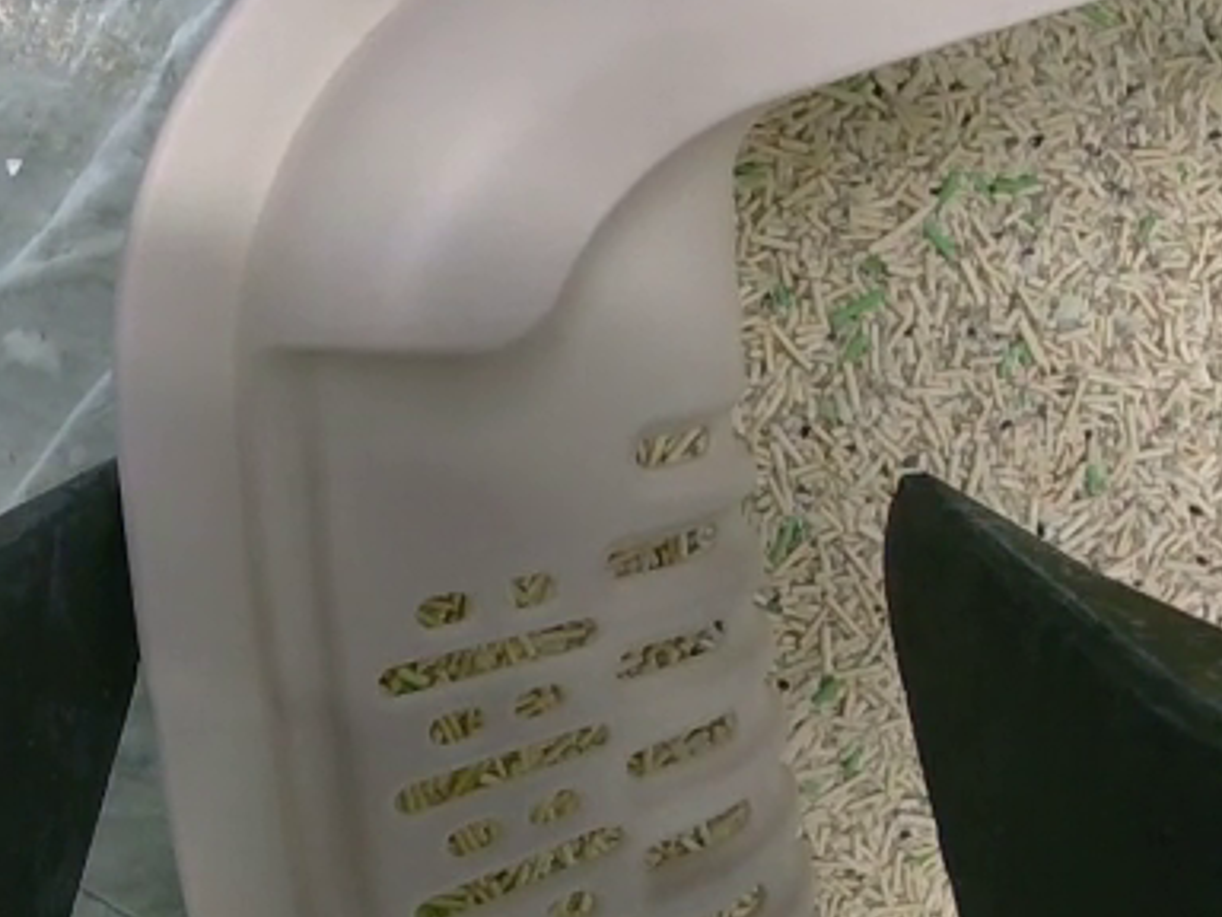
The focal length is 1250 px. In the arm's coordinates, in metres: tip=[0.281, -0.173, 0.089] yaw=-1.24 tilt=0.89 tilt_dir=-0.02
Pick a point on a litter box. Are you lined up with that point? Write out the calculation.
Litter box: at (456, 641)
Going straight down, the gripper lands at: (525, 493)
Error right in the picture: about -0.012 m
Error up in the picture: about -0.014 m
Picture right, in the arm's axes = (cos(yaw), sin(yaw)) = (cos(-1.24), sin(-1.24)) = (0.325, -0.946)
Picture up, in the arm's axes = (-sin(yaw), cos(yaw)) = (0.946, 0.325)
Move = error right * picture right + error up * picture up = -0.012 * (0.325, -0.946) + (-0.014) * (0.946, 0.325) = (-0.017, 0.007) m
Goal = tip + move = (0.281, -0.173) + (-0.017, 0.007) = (0.264, -0.166) m
Distance to move = sqrt((-0.017)^2 + 0.007^2) = 0.018 m
Lined up (within 0.02 m)? 0.018 < 0.02, so yes
